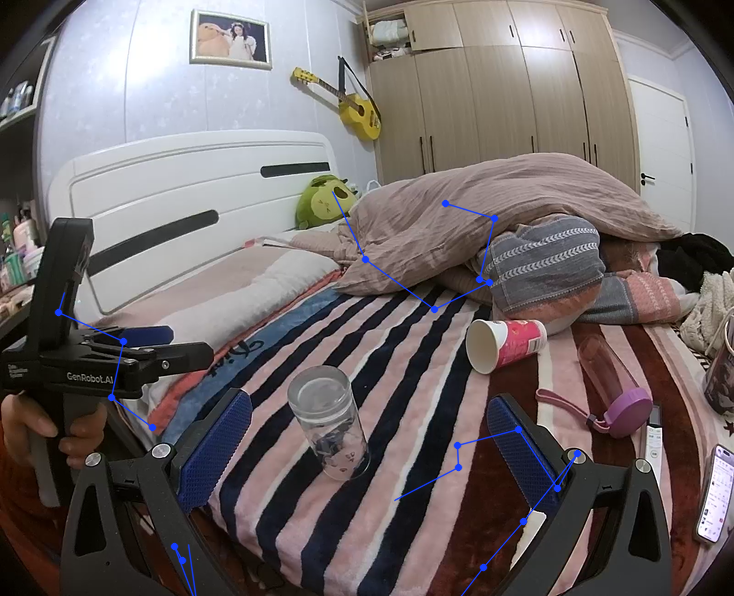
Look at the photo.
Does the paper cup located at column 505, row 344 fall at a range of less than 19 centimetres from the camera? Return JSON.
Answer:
{"result": false}
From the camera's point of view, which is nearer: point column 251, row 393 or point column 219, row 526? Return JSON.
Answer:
{"result": "point column 219, row 526"}
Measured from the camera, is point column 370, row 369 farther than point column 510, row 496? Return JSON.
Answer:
{"result": true}
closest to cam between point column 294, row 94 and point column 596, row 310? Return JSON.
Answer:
{"result": "point column 596, row 310"}
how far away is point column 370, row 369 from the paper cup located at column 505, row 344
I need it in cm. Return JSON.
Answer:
{"result_cm": 21.3}
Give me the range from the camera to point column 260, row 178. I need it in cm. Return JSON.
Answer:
{"result_cm": 105.7}
